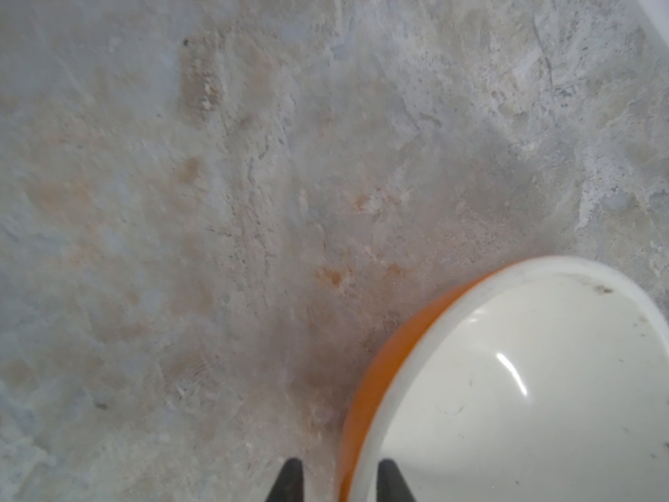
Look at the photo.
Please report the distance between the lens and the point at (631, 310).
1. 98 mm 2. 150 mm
1
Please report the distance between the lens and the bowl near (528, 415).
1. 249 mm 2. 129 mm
2
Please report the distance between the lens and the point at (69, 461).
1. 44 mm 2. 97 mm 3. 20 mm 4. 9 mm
2
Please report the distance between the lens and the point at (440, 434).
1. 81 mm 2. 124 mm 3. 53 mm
2
